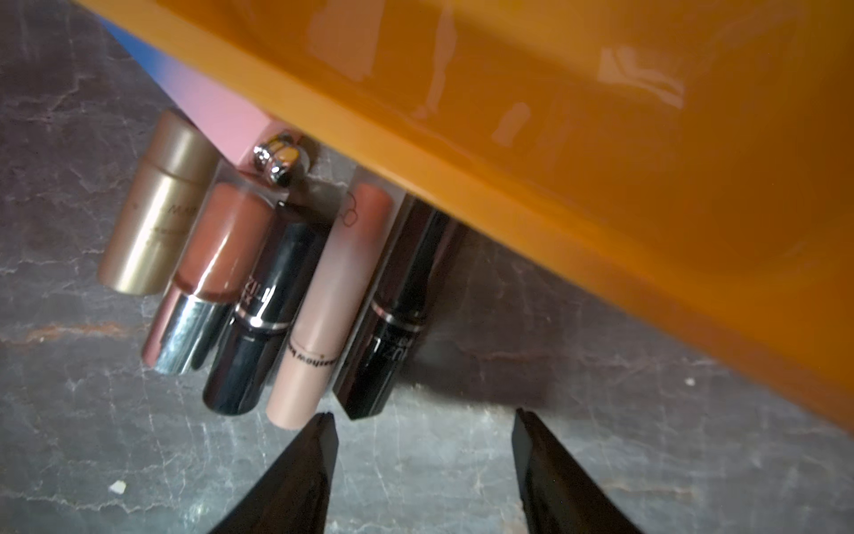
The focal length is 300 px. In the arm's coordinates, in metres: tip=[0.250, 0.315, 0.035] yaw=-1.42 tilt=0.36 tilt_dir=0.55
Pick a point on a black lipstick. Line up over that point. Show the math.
Black lipstick: at (274, 292)
Spot straight below the gripper: (431, 388)
Offset right in the image ≈ -0.053 m
Offset up in the image ≈ 0.039 m
Image right, in the arm's axes = (cos(yaw), sin(yaw)) = (cos(-1.42), sin(-1.42)) = (0.150, -0.989)
Image up, in the arm's axes = (-sin(yaw), cos(yaw)) = (0.989, 0.150)
Move = offset right × image right + offset up × image up = -0.053 × (0.150, -0.989) + 0.039 × (0.989, 0.150) = (0.031, 0.058) m
New position = tip + move = (0.250, 0.315) + (0.031, 0.058) = (0.281, 0.373) m
Distance to move = √(0.031² + 0.058²) = 0.066 m
Lined up before moving (within 0.02 m)? 0.066 ≥ 0.02, so no
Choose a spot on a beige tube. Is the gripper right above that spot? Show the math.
Beige tube: at (360, 230)
Spot straight below the gripper: (431, 388)
Offset right in the image ≈ -0.022 m
Offset up in the image ≈ 0.059 m
Image right, in the arm's axes = (cos(yaw), sin(yaw)) = (cos(-1.42), sin(-1.42)) = (0.150, -0.989)
Image up, in the arm's axes = (-sin(yaw), cos(yaw)) = (0.989, 0.150)
Move = offset right × image right + offset up × image up = -0.022 × (0.150, -0.989) + 0.059 × (0.989, 0.150) = (0.055, 0.031) m
New position = tip + move = (0.250, 0.315) + (0.055, 0.031) = (0.305, 0.346) m
Distance to move = √(0.055² + 0.031²) = 0.063 m
Lined up (within 0.02 m)? 0.063 ≥ 0.02, so no
